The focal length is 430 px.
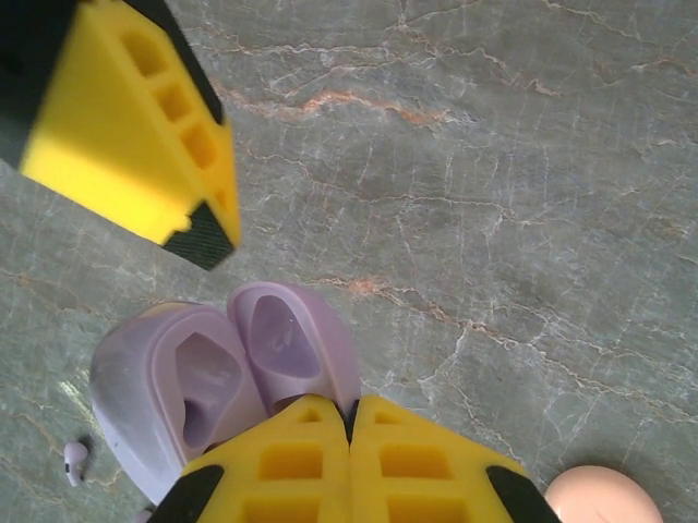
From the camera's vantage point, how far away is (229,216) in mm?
112

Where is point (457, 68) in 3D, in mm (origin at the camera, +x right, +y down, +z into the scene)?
(57, -103, 231)

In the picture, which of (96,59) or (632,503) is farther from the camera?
(632,503)

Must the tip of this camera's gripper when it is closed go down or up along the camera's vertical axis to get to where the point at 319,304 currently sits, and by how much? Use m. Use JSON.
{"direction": "up", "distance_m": 0.026}

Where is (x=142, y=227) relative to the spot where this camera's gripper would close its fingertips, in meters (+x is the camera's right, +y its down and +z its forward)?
(-0.057, -0.043, 0.020)

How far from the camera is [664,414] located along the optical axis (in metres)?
0.201

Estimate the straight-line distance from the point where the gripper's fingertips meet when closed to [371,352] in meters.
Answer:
0.151

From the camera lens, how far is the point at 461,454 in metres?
0.067

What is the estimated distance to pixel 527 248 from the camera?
220 millimetres

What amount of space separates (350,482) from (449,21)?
242 mm

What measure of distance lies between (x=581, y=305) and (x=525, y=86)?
0.381ft

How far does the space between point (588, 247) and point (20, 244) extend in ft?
1.288

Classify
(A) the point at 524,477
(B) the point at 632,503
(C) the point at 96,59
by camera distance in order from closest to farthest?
(A) the point at 524,477
(C) the point at 96,59
(B) the point at 632,503

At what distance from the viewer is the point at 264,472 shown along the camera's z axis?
6.8 cm

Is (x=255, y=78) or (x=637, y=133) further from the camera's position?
(x=255, y=78)

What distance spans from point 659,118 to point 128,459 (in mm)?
249

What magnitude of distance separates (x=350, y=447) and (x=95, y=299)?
299 millimetres

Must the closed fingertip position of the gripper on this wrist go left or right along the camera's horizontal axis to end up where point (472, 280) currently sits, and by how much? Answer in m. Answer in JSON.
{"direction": "right", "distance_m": 0.063}

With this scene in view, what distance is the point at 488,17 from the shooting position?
22.6 centimetres

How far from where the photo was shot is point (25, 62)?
81mm

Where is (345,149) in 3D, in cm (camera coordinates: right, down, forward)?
(-0.5, -6.3, 24.9)

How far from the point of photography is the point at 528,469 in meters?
0.218

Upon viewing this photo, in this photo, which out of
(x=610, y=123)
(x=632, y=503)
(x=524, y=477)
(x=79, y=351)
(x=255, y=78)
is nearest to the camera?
(x=524, y=477)

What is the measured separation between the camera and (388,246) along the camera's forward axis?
0.241 m

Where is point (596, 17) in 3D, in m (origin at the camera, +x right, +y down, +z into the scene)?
(0.121, -0.120, 0.211)

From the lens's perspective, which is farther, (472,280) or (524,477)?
(472,280)

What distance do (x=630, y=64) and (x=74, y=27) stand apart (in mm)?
232
